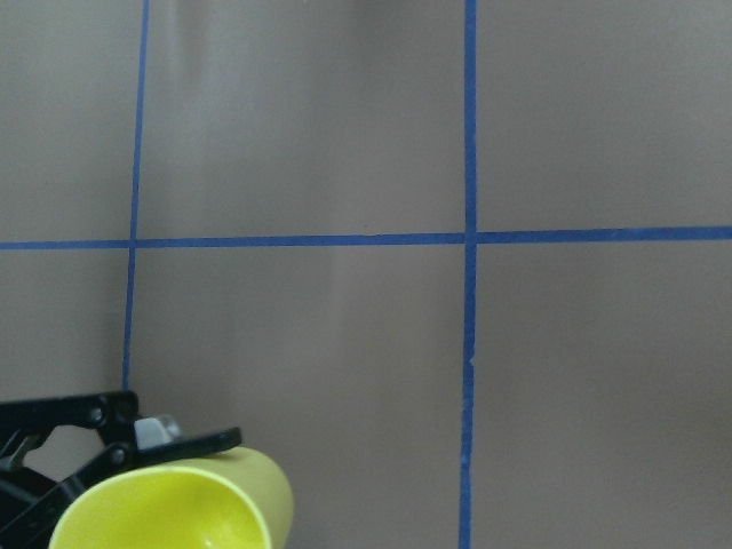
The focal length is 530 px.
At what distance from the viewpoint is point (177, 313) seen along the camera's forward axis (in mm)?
579

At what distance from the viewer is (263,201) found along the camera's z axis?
0.54m

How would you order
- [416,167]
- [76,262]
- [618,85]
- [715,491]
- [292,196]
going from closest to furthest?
[715,491], [618,85], [416,167], [292,196], [76,262]

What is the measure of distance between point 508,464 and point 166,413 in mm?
367

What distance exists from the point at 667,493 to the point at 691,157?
24.2 cm

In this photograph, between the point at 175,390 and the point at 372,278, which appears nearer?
the point at 372,278

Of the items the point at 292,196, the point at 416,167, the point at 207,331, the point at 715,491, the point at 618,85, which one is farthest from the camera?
the point at 207,331

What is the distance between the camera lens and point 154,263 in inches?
23.55

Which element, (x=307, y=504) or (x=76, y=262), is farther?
(x=76, y=262)

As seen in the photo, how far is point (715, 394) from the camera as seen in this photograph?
36.7 centimetres

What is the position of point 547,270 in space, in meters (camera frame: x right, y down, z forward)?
(0.143, -0.002, 0.418)

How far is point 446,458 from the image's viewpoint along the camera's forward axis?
17.45 inches

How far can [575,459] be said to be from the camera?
0.40 metres

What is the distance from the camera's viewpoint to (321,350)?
1.640 ft

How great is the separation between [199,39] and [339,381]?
40.9 centimetres

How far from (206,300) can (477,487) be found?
0.33 meters

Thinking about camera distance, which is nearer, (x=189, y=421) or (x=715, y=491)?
(x=715, y=491)

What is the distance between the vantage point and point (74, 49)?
2.235ft

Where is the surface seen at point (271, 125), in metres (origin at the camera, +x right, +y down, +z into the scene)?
(-0.097, -0.151, 0.541)

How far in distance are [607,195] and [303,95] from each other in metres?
0.30

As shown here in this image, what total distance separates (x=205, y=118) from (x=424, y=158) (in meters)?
0.26

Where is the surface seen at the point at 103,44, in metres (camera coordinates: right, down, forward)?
(-0.329, -0.287, 0.659)

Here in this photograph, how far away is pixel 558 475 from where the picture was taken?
0.41 m
